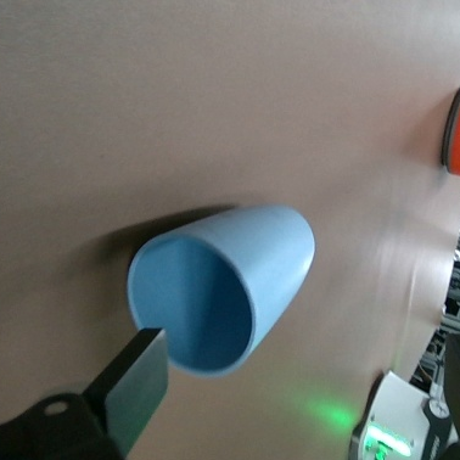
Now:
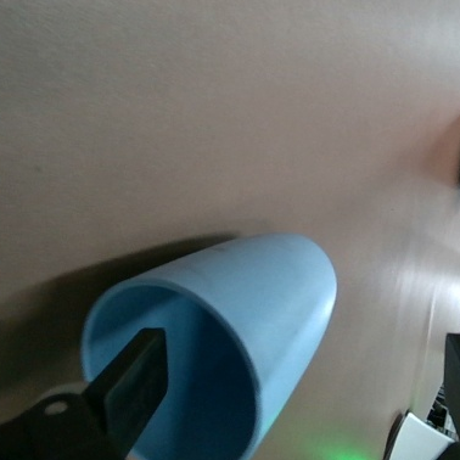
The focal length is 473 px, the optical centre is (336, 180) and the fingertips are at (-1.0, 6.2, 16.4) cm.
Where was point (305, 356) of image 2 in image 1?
[286, 298]
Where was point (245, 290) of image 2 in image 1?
[243, 244]
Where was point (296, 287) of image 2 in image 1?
[281, 244]
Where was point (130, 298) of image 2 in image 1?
[160, 249]
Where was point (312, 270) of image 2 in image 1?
[294, 233]
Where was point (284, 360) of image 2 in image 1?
[271, 293]
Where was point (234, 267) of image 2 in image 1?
[237, 228]
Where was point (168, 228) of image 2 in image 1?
[182, 196]
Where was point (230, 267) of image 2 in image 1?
[234, 228]
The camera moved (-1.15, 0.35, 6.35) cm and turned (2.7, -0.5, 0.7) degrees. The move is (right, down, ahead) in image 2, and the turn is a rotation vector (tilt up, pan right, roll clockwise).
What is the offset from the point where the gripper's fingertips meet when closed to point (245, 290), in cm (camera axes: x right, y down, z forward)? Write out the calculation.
In image 1: (243, 244)
Lens distortion: small
With the camera's turn undone = (243, 244) rotated by (-2.7, 0.5, -0.7) degrees = (248, 268)
Disparity in y = 268 − 290 = -22 px
Pixels from centre = 268 − 180 = 88 px
Depth = (focal length × move down − pixels from centre × move ahead) / disparity = (473 × 0.35 − 88 × 6.35) / (-22) = (165.55 − 558.8) / (-22) = -393.25 / (-22) = 17.9 cm
Right of the camera = (x − centre x) × depth / focal length = (245 − 336) × 17.9 / 473 = -3.4 cm
Down from the camera = (y − centre y) × depth / focal length = (290 − 180) × 17.9 / 473 = 4.2 cm
Offset = (right, down, depth) − fingertips = (-3.4, 4.2, 17.9) − (-1.0, 6.2, 16.4) = (-2.4, -2.0, 1.5) cm
Is that point where the fingertips would close? no
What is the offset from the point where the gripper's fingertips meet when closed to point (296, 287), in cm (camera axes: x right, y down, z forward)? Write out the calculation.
In image 1: (281, 244)
Lens distortion: small
With the camera's turn undone = (281, 244) rotated by (-2.7, 0.5, -0.7) degrees = (286, 267)
Disparity in y = 267 − 287 = -20 px
Pixels from centre = 267 − 180 = 87 px
Depth = (focal length × move down − pixels from centre × move ahead) / disparity = (473 × 0.35 − 87 × 6.35) / (-20) = (165.55 − 552.45) / (-20) = -386.9 / (-20) = 19.3 cm
Right of the camera = (x − centre x) × depth / focal length = (296 − 336) × 19.3 / 473 = -1.6 cm
Down from the camera = (y − centre y) × depth / focal length = (287 − 180) × 19.3 / 473 = 4.4 cm
Offset = (right, down, depth) − fingertips = (-1.6, 4.4, 19.3) − (-1.0, 6.2, 16.4) = (-0.6, -1.8, 2.9) cm
Is that point where the fingertips would close? no
